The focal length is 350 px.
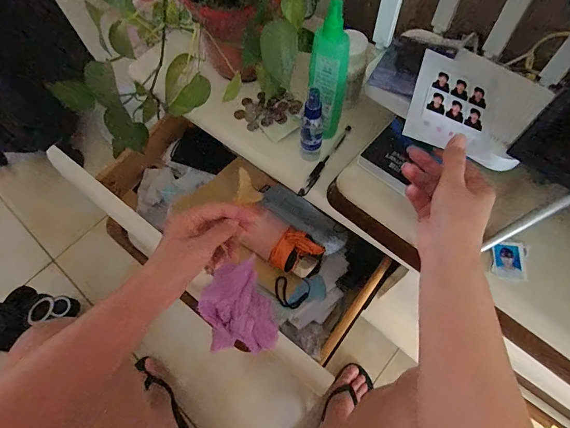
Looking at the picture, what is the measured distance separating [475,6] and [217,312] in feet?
1.821

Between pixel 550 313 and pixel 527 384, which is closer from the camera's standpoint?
pixel 550 313

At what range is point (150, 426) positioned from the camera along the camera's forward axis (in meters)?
0.552

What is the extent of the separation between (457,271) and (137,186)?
648 millimetres

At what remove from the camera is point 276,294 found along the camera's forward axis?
1.819ft

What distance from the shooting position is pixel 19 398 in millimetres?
283

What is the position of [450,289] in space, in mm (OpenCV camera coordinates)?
(149, 68, 312)

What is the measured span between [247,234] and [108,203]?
334 mm

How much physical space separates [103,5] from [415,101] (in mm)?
416

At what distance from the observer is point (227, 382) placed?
817 millimetres

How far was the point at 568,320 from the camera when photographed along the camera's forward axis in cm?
41.6

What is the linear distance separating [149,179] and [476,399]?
2.156ft

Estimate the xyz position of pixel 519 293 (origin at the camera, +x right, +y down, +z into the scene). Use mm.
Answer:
(316, 107, 466)

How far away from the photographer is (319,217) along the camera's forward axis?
627mm

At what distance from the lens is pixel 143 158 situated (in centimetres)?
72.0

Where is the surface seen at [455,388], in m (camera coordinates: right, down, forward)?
(0.145, 0.149, 0.295)

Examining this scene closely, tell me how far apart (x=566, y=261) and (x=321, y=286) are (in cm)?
33.9

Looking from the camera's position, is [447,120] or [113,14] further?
[113,14]

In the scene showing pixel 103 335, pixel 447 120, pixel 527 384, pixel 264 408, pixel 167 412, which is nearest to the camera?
pixel 103 335

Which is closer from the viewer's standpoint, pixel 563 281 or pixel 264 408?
pixel 563 281

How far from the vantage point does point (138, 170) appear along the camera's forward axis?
2.382 ft

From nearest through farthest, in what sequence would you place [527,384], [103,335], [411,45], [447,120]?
[103,335] → [447,120] → [411,45] → [527,384]

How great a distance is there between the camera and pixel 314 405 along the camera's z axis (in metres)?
0.751
